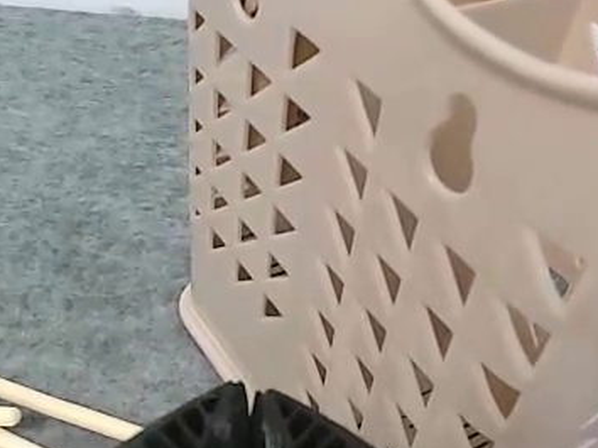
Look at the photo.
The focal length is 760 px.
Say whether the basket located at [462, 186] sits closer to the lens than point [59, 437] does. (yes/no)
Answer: yes
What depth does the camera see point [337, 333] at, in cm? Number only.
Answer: 17.8
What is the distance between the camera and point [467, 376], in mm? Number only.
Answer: 140
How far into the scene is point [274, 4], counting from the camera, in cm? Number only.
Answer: 15.9
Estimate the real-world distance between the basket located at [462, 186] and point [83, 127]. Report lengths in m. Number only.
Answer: 0.249
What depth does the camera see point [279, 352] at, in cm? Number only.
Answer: 21.0
